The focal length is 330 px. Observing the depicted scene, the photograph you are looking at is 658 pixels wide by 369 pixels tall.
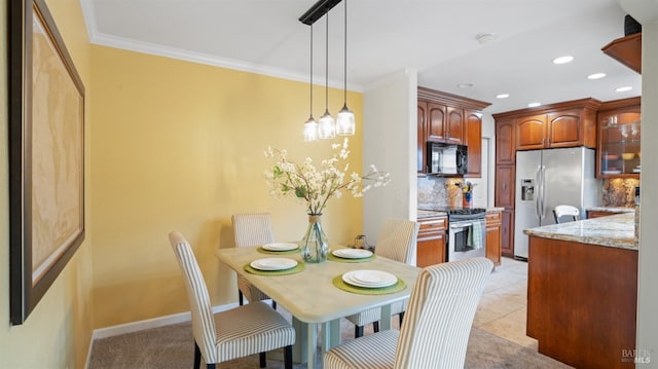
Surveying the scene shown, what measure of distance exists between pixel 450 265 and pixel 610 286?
1.65m

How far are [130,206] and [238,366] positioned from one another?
61.1 inches

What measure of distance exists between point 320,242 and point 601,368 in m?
1.95

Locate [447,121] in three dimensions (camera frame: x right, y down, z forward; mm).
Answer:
(1537, -812, 4312)

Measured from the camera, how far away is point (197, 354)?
1.95 metres

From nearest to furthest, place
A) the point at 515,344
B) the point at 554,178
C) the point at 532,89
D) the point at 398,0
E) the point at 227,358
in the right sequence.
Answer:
the point at 227,358 < the point at 398,0 < the point at 515,344 < the point at 532,89 < the point at 554,178

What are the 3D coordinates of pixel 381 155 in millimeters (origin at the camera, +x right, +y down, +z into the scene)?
(600, -326, 3773)

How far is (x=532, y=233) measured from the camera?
244 centimetres

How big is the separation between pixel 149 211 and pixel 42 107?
189cm

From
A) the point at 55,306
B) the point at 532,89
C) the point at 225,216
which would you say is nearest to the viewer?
the point at 55,306

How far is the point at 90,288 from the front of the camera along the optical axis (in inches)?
101

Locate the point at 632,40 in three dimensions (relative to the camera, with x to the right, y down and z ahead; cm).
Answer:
(170, -81, 187)

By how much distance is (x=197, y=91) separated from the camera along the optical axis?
3.01 meters

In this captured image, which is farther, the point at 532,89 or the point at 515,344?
the point at 532,89

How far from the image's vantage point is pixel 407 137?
344cm

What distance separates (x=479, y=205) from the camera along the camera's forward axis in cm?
552

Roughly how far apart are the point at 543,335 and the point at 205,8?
3.29 meters

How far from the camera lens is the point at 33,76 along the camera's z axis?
3.19 ft

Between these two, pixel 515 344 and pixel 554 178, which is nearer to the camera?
pixel 515 344

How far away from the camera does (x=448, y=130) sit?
432 centimetres

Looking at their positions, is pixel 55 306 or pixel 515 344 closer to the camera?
pixel 55 306

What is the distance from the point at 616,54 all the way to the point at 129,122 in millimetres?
3487

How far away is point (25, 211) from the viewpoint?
2.83ft
